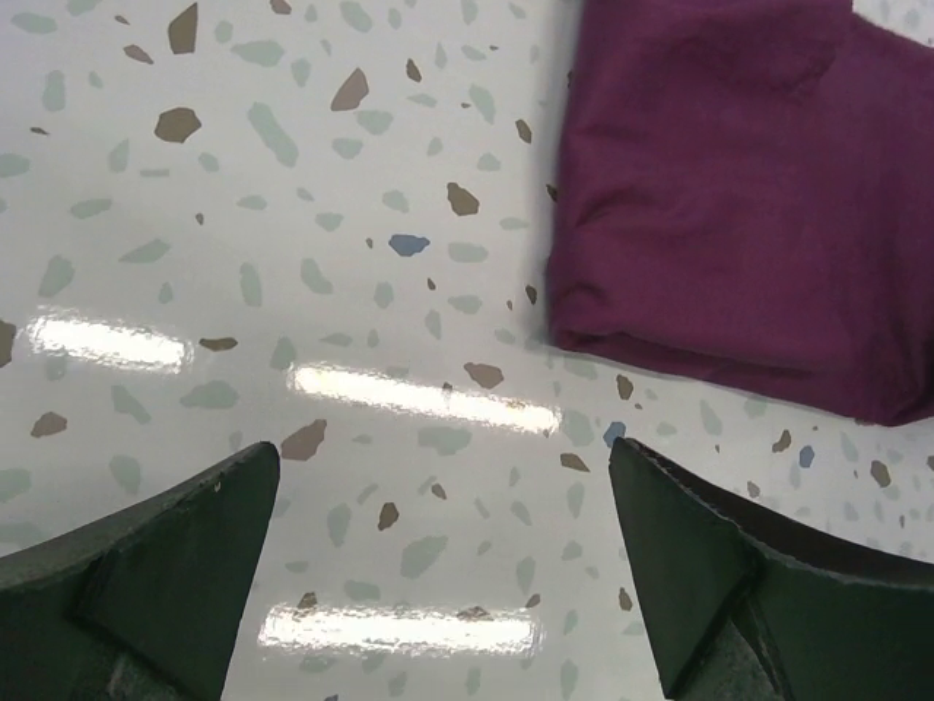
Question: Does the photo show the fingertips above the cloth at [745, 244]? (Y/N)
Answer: N.

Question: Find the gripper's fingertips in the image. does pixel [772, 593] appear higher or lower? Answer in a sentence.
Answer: In the image, pixel [772, 593] appears lower than the gripper's fingertips.

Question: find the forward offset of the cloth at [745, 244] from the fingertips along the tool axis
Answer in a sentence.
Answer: Moving straight along its axis, the tool tip reaches the level of the cloth at [745, 244] after 6.6in.

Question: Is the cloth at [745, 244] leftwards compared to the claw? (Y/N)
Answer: N

